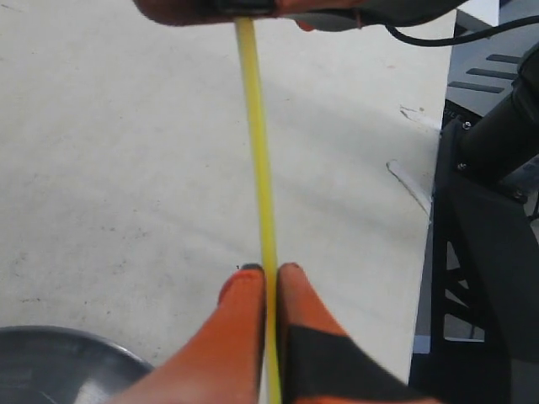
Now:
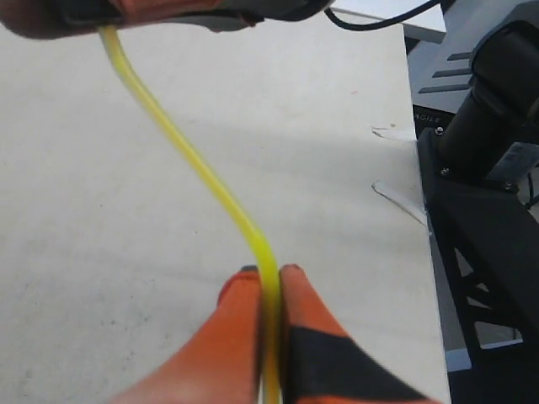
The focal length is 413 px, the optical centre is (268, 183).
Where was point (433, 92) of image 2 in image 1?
[463, 88]
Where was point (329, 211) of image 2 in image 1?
[339, 178]
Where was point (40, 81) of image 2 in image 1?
out of view
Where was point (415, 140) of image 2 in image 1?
[439, 128]
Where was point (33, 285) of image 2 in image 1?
[42, 177]
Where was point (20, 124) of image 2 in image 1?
[54, 14]
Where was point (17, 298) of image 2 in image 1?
[24, 185]
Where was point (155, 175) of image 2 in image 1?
[178, 100]
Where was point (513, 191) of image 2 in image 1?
[521, 201]
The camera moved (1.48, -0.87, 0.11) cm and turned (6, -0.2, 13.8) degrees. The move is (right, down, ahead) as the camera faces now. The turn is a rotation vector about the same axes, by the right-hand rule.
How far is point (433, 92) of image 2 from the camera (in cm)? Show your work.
Same point in image 1: (463, 88)
Lens distortion: small
Without the rotation = (463, 88) rotated by (-6, 0.2, -13.8) degrees = (438, 90)
Disparity in x = 438 - 433 = 5 px, too small to triangulate
Estimated depth ≈ 163.9 cm
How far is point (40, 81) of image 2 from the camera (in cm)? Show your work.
Same point in image 1: out of view, so can't triangulate
Estimated depth ≈ 51.1 cm
